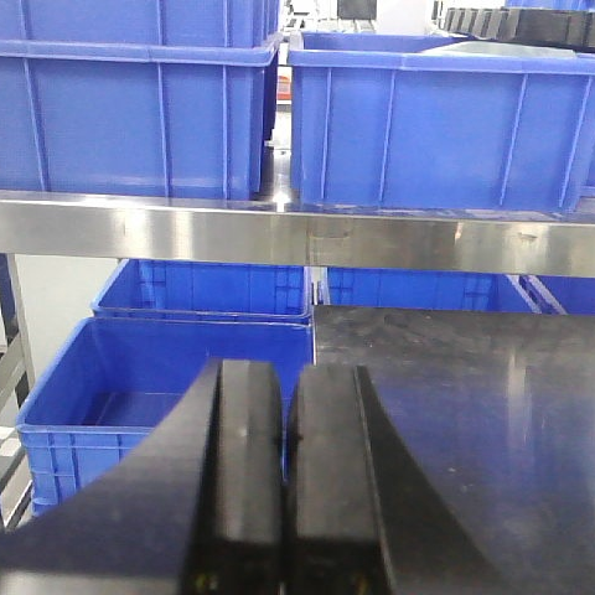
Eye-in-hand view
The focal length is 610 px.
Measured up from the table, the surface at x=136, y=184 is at 11 centimetres.
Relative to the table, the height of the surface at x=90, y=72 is 23 centimetres.
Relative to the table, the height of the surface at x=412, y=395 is 0 centimetres.
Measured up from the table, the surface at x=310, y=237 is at 8 centimetres.
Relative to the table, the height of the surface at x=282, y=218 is 10 centimetres.
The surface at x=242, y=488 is 24 centimetres above the table.
